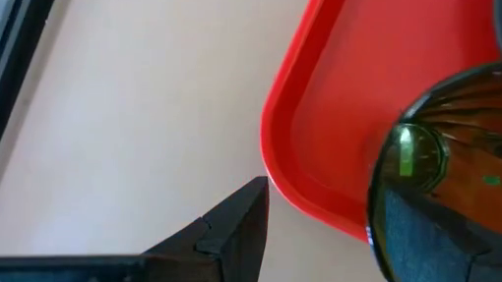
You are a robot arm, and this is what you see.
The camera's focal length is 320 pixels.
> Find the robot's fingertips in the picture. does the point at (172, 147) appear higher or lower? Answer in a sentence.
In the picture, the point at (172, 147) appears higher than the robot's fingertips.
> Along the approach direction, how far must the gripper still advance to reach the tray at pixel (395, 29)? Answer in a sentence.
Measured along the approach axis, the fingertips are short of the tray at pixel (395, 29) by 148 mm.
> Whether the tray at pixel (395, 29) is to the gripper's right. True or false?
true
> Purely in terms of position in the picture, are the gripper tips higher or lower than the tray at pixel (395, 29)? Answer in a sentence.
In the picture, the gripper tips appear lower than the tray at pixel (395, 29).
